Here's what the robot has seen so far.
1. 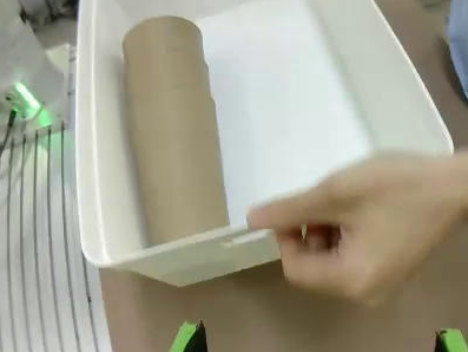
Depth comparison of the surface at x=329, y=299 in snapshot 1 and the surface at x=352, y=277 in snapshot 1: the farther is the surface at x=329, y=299 in snapshot 1.
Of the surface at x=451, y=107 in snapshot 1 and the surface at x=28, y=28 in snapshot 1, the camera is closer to the surface at x=451, y=107 in snapshot 1.
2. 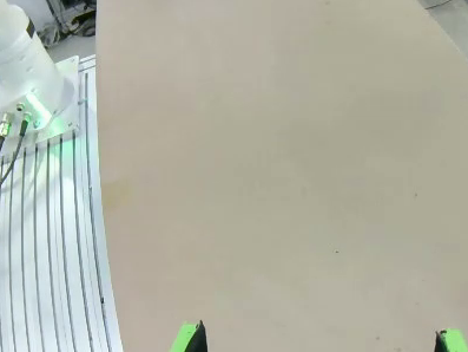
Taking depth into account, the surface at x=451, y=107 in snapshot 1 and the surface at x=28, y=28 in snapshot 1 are 0.77 metres apart.
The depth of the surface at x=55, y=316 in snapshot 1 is 0.62 metres.
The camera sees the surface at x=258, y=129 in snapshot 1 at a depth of 0.48 metres.
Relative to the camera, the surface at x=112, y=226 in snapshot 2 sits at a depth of 0.55 metres.
